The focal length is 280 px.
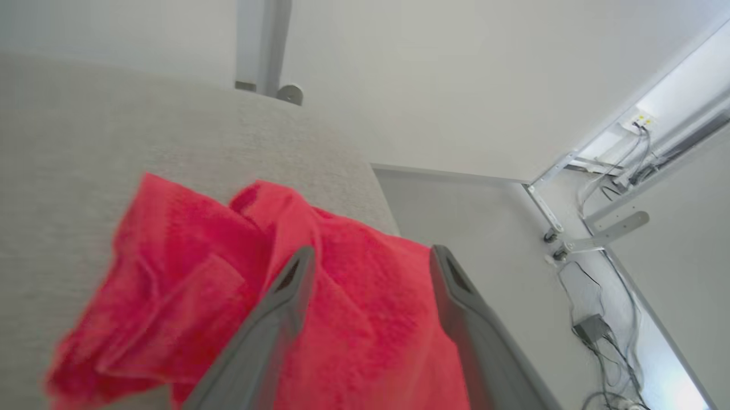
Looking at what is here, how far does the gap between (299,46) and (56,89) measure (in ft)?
0.926

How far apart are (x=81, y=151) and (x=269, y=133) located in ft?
0.444

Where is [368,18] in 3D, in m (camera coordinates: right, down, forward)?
(0.007, -0.272, 0.409)

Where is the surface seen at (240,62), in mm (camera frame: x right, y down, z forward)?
(-172, -197, 390)

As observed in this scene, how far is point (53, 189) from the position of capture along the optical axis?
15.7 centimetres

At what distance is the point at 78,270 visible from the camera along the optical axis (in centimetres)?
13.8

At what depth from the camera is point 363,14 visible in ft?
1.321

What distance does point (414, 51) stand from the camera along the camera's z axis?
0.473 m

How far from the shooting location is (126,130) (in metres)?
0.205

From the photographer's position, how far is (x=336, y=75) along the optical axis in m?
0.464

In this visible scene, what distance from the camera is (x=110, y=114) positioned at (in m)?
0.209

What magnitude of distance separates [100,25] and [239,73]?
15.4 centimetres

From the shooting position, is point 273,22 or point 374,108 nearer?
point 273,22

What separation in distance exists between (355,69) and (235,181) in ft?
1.108

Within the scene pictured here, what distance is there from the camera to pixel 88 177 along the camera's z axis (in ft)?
0.559

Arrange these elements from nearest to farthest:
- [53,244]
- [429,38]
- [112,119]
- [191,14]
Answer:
[53,244]
[112,119]
[191,14]
[429,38]

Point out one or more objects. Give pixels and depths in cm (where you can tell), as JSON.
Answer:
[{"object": "power brick", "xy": [593, 327]}, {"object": "metal post", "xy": [265, 45], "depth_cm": 38.6}, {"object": "garment", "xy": [188, 273]}]

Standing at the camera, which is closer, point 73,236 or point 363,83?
point 73,236
